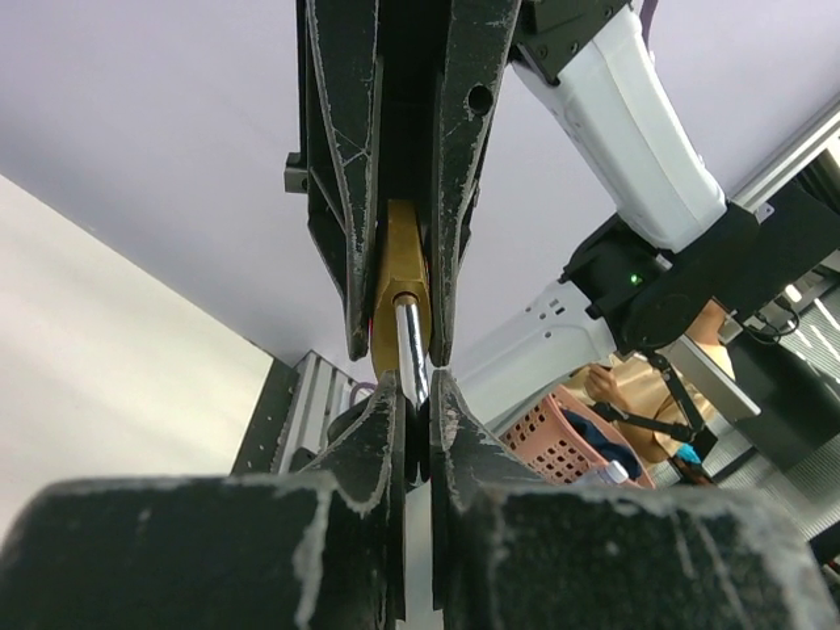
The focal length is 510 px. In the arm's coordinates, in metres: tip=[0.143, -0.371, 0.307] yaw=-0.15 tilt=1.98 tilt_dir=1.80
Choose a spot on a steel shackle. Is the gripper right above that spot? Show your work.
Steel shackle: at (410, 339)
Spot straight below the gripper: (420, 380)
Error right in the picture ≈ -0.012 m
Error up in the picture ≈ -0.012 m, after correcting for the viewing angle (in raw pixels, the point is above the landing spot)
Picture right, in the arm's axes = (cos(yaw), sin(yaw)) = (cos(-0.15), sin(-0.15)) = (0.989, -0.149)
Picture up, in the arm's axes = (-sin(yaw), cos(yaw)) = (0.149, 0.989)
Move = error right × picture right + error up × picture up = -0.012 × (0.989, -0.149) + (-0.012) × (0.149, 0.989) = (-0.014, -0.010) m
Goal = tip + move = (0.143, -0.371) + (-0.014, -0.010) = (0.129, -0.381) m
Length of the move = √((-0.014)² + (-0.010)²) = 0.017 m
Lined up (within 0.02 m)? 0.017 < 0.02, so yes
